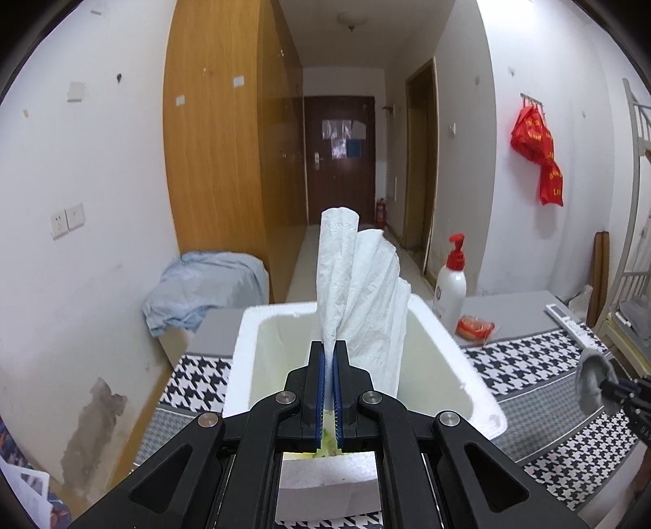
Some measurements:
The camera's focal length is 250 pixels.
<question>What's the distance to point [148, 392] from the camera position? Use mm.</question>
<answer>about 948 mm</answer>
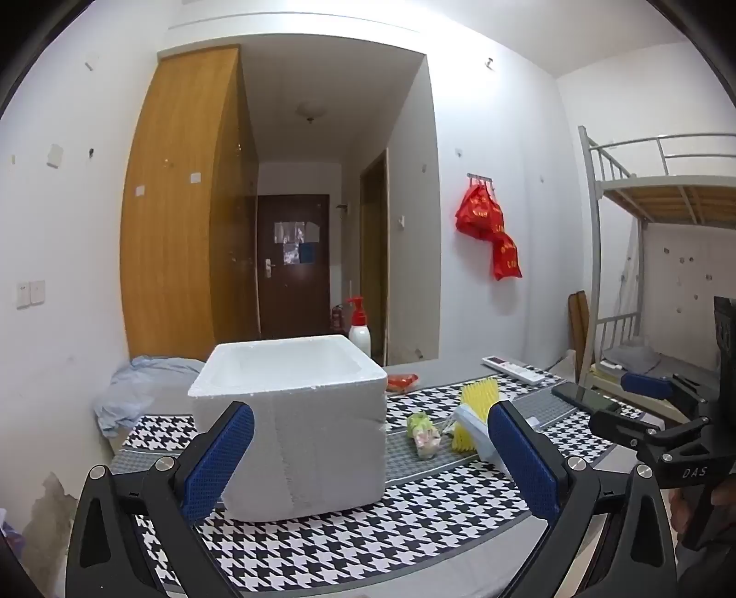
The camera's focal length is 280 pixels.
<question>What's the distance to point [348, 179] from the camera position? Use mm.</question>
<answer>about 3376 mm</answer>
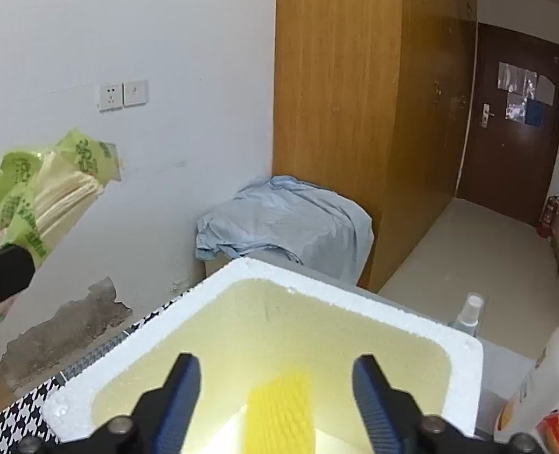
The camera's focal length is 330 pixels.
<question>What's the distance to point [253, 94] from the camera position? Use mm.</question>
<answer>about 1375 mm</answer>
